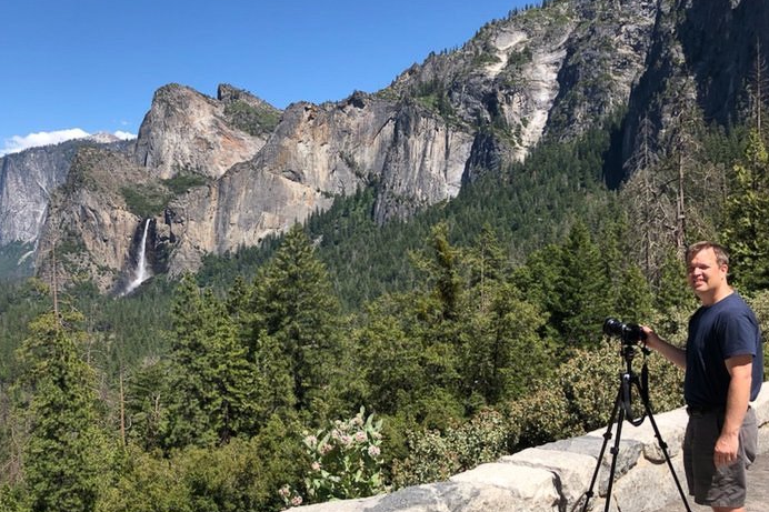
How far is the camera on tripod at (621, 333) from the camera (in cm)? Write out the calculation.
Edge pixels: (602, 326), (645, 339)
Physical size ≈ 31.6 cm
Size in the image = √((645 − 602)² + (339 − 326)²) = 45 px
Focal length ≈ 680 px
Distance from the camera = focal length × physical size ÷ size in the image = 680 × 31.6 ÷ 45 = 477.5 cm
